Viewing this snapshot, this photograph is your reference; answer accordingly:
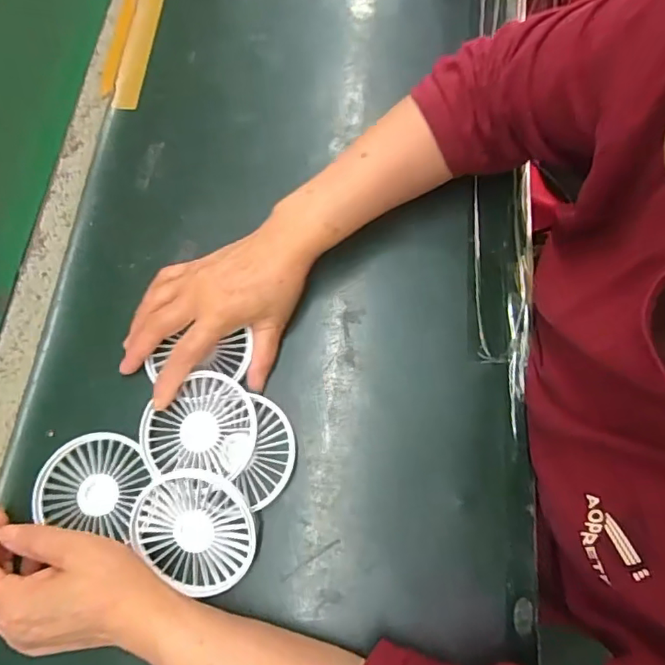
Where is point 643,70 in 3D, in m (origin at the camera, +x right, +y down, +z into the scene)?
(0.153, -0.129, 0.256)

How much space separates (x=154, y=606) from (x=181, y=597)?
0.058ft

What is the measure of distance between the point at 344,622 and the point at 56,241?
1.278ft

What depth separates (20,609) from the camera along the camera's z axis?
12.12 inches

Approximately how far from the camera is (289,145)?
0.50 meters

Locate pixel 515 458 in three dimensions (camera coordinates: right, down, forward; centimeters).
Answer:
(13.7, 9.4, 39.0)

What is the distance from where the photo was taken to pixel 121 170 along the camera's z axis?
0.48 m

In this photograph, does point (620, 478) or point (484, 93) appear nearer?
point (620, 478)

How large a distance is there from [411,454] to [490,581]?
10.0cm

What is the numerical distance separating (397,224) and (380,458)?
0.20 meters

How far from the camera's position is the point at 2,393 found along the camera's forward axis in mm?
418

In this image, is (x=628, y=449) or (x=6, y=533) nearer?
(x=628, y=449)

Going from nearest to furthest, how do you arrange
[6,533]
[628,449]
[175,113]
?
[628,449] < [6,533] < [175,113]

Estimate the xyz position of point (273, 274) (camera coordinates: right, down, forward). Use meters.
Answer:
(-0.044, -0.043, 0.389)

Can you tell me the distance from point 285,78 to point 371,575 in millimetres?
449

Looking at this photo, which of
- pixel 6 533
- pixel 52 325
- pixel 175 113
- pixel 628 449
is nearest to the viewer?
pixel 628 449

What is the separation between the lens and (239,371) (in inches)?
15.85

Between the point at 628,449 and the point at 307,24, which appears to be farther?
the point at 307,24

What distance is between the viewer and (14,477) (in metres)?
0.39

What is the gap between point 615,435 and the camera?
0.27m

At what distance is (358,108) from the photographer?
0.50m

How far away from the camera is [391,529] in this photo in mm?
378

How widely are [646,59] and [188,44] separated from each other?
42.5 cm
